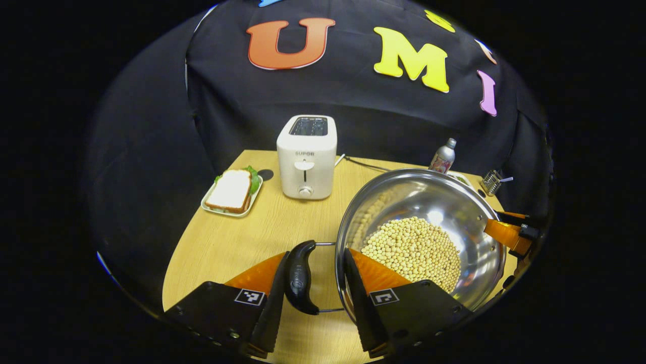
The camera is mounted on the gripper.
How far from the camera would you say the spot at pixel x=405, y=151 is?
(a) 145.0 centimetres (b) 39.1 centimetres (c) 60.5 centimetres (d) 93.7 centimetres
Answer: c
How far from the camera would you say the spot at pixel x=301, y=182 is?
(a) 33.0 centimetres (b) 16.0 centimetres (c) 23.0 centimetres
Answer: a
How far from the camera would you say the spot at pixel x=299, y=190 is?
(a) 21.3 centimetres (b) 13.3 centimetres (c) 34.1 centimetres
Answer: c
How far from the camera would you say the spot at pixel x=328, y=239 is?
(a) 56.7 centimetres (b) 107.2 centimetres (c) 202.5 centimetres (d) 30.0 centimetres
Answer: d
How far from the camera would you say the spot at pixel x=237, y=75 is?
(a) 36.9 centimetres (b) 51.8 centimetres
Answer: a
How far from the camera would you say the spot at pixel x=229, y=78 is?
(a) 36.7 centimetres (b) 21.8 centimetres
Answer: a
